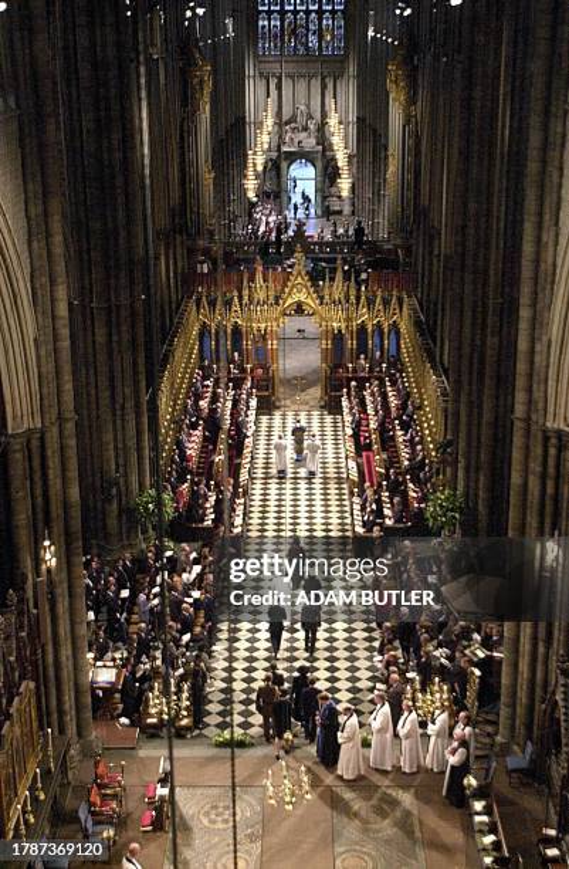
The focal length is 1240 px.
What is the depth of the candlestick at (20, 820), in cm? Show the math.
Edges: (21, 806), (21, 839)
True size ≈ 35.9 cm
Size in the image = 839 - 806 = 33 px
Distance from the camera = focal length · true size / size in the image = 1240 · 35.9 / 33 = 1349.0 cm
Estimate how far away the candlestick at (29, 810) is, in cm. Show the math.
Edges: (26, 791), (32, 825)
True size ≈ 37.5 cm
Size in the image = √((32 - 26)² + (825 - 791)²) = 35 px
Distance from the camera = focal length · true size / size in the image = 1240 · 37.5 / 35 = 1328.6 cm
